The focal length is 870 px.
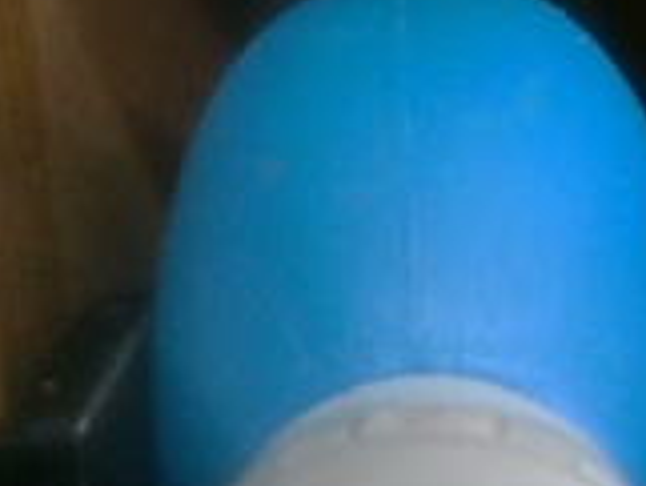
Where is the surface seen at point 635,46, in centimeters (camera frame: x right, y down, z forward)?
(6.7, -4.2, 19.1)

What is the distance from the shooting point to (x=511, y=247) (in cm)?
7.6

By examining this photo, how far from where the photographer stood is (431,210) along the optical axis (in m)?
0.077

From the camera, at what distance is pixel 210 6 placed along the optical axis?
192mm

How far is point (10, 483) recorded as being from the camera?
0.234 ft

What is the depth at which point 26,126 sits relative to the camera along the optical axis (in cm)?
9.8

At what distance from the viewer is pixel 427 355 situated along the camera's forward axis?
7.3 centimetres

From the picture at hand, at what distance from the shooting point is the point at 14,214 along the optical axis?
3.68 inches

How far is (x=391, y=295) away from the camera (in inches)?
2.93

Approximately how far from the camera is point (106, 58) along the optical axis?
0.125 meters

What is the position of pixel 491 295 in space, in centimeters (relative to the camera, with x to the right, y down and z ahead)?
(1.4, 0.5, 7.4)
